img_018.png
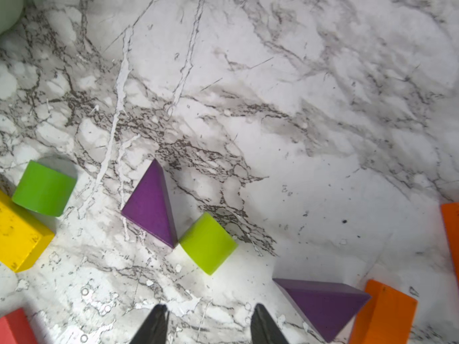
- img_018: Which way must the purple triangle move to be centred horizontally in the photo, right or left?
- Left
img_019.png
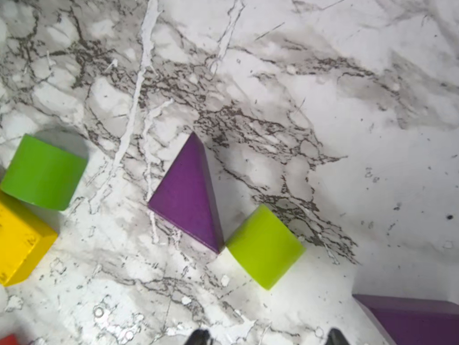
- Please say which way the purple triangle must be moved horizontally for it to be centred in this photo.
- Left
